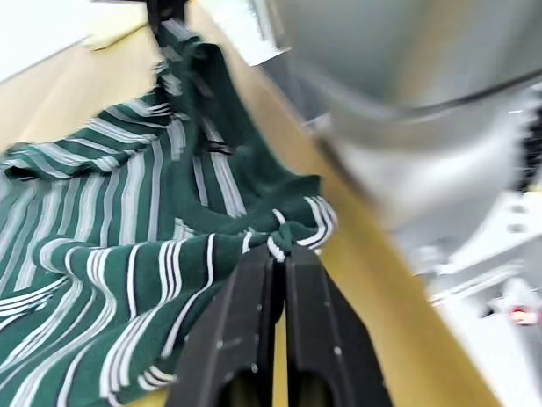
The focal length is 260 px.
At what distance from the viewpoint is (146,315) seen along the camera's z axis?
0.112m

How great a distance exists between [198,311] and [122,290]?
4.2 cm

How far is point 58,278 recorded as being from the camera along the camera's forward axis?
0.483 feet

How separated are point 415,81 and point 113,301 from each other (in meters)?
0.162

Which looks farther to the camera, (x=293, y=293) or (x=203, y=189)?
(x=203, y=189)

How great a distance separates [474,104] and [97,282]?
0.189m

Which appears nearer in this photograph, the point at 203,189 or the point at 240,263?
the point at 240,263

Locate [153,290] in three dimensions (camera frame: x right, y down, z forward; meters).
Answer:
(-0.054, 0.040, 0.120)

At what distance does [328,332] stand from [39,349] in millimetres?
139

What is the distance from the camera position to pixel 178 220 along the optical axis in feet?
0.530

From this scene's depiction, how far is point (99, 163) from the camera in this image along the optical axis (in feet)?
0.734

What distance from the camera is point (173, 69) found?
0.225m

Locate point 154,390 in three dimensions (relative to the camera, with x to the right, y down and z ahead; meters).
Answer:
(-0.047, 0.075, 0.103)

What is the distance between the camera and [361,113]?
0.138 metres

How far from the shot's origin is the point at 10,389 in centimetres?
10.4

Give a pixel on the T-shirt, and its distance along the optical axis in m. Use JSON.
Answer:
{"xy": [167, 255], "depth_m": 0.121}

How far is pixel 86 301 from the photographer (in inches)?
5.13
